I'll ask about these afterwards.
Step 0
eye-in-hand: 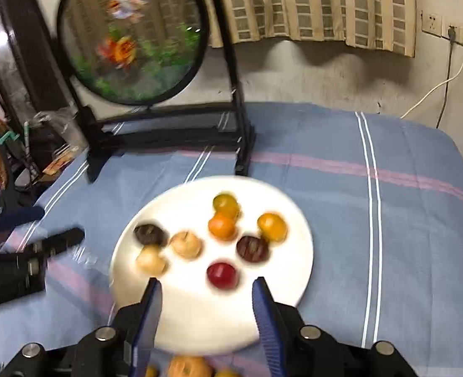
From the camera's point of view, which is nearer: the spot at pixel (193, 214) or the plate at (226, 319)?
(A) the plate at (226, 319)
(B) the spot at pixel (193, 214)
A
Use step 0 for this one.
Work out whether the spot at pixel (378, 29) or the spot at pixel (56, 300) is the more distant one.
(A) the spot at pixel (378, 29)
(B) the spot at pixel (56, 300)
A
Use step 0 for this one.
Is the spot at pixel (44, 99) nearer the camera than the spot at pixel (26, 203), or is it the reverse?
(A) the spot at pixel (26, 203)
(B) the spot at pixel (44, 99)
B
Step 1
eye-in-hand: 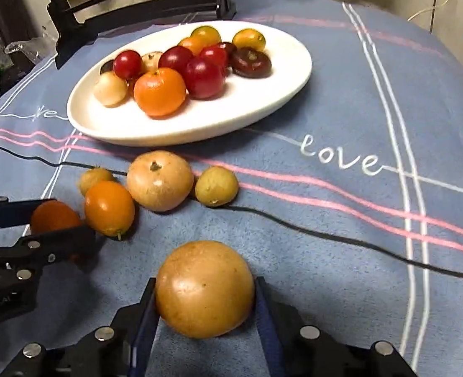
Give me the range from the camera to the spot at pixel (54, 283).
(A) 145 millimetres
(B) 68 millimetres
A
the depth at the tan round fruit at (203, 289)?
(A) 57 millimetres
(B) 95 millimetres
B
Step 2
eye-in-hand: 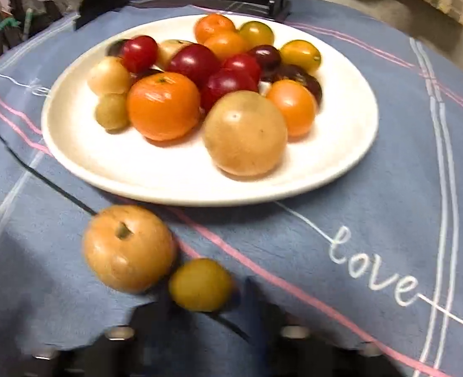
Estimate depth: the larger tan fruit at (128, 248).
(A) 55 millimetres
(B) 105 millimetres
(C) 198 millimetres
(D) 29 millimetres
B
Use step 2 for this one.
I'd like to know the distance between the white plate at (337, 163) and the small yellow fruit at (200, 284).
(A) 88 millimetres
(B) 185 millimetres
A
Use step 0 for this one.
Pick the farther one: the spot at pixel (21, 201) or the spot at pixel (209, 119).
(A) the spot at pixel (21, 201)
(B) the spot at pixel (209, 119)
A
